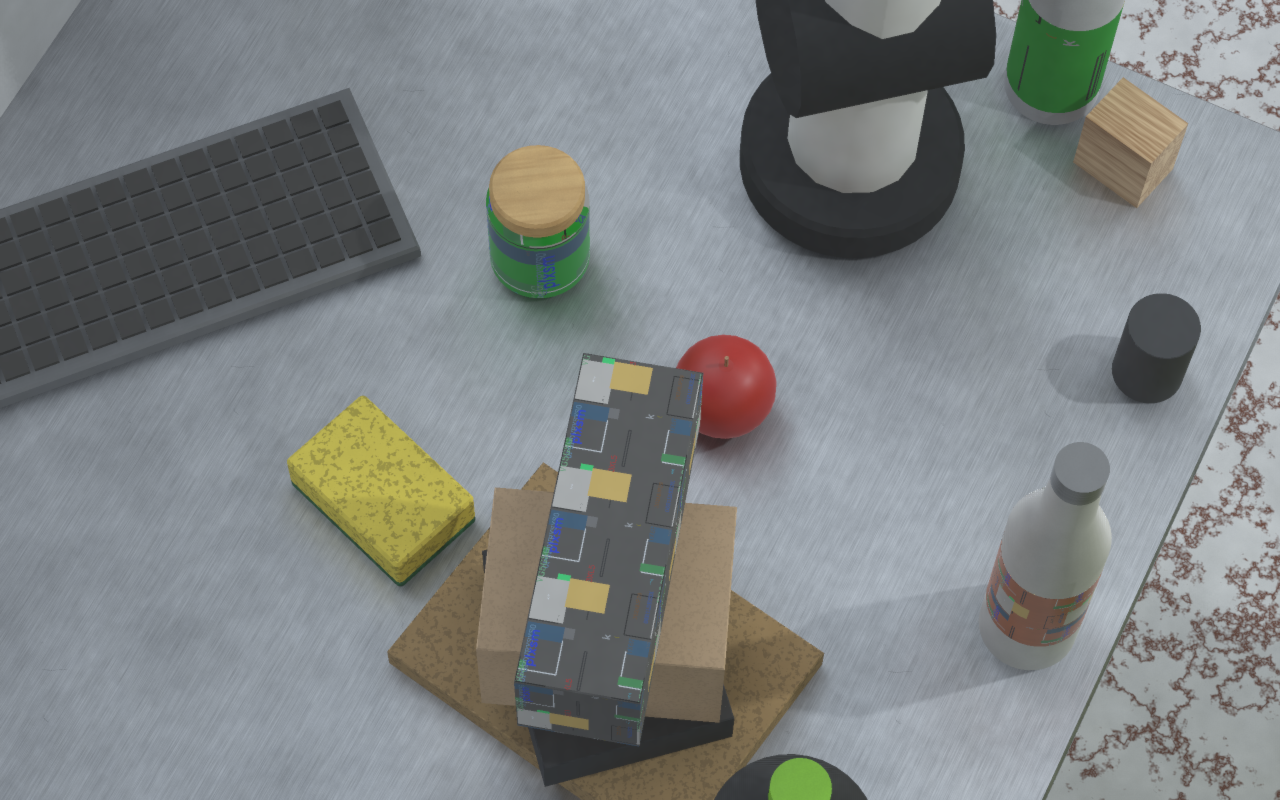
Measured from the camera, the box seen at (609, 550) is 162 centimeters away.
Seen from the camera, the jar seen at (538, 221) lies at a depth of 184 centimeters.
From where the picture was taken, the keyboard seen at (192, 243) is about 192 centimeters away.
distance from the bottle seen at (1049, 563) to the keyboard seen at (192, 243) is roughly 60 centimeters
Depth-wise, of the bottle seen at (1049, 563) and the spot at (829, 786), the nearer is the spot at (829, 786).
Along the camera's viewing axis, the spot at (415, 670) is 179 centimeters out.
